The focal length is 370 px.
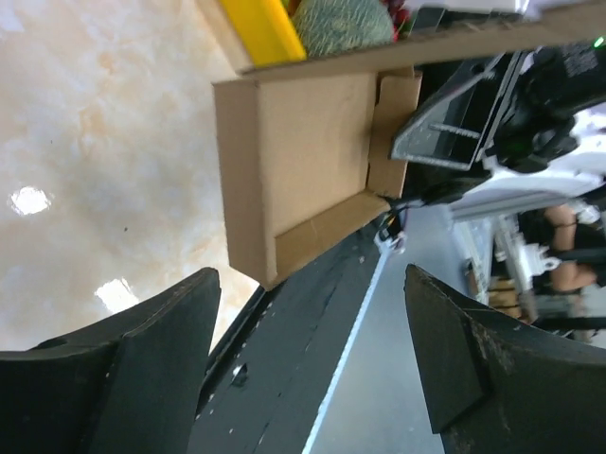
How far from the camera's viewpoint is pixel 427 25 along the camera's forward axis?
259 mm

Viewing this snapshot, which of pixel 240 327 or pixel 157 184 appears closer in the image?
pixel 157 184

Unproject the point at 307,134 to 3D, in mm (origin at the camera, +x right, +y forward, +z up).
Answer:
(0, 188, 47)

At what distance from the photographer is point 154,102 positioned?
0.280 metres

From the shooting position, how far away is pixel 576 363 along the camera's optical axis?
0.051 m

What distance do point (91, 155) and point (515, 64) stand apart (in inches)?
11.16

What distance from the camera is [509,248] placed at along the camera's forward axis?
1.325 meters

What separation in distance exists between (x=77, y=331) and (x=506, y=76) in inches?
10.68

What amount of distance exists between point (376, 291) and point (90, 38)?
1.335 feet

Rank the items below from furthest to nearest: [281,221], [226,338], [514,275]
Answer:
[514,275], [226,338], [281,221]

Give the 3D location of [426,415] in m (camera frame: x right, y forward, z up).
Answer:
(0.178, 0.551, -0.283)

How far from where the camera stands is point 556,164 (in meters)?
0.452

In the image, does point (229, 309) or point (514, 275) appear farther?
point (514, 275)

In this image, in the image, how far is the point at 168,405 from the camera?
0.097 meters

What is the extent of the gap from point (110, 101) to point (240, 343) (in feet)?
0.677

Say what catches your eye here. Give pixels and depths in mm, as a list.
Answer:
- box (303, 161): 193 mm
- tray (260, 28): 351 mm

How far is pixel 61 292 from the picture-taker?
8.17 inches

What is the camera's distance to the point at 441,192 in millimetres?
455
